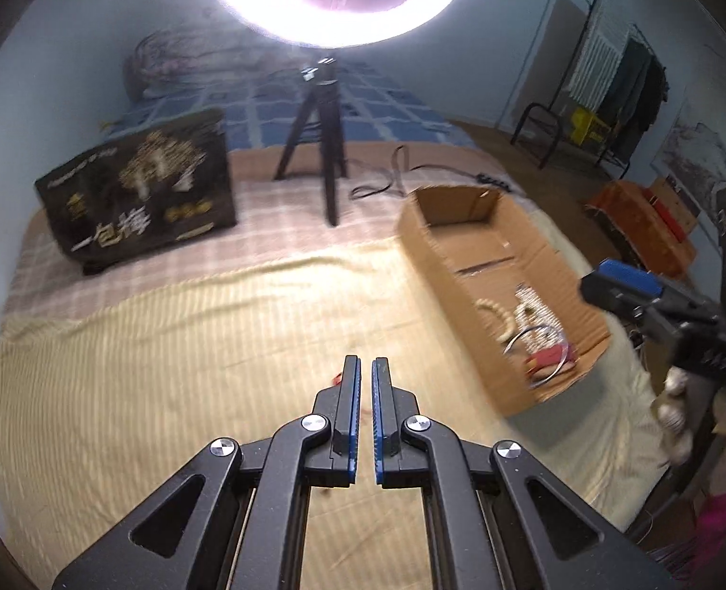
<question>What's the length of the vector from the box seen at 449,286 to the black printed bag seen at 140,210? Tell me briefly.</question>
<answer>Looks like 334 mm.</answer>
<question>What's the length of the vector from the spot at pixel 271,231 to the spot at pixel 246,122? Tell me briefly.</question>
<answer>Looks like 396 mm.</answer>
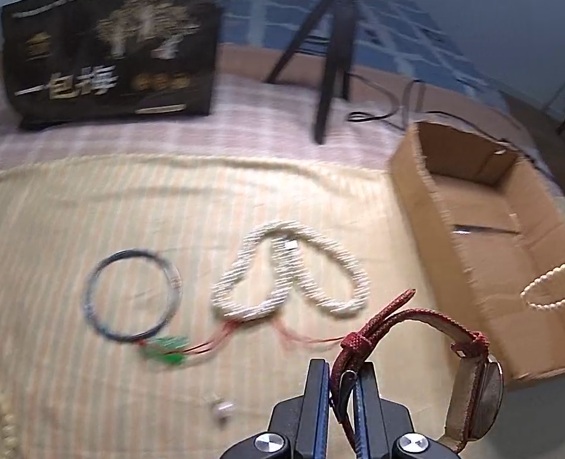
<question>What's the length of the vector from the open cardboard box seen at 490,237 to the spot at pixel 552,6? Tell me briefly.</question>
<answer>Looks like 1816 mm.</answer>
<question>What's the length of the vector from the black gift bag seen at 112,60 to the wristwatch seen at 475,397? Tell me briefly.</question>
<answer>Looks like 381 mm.</answer>
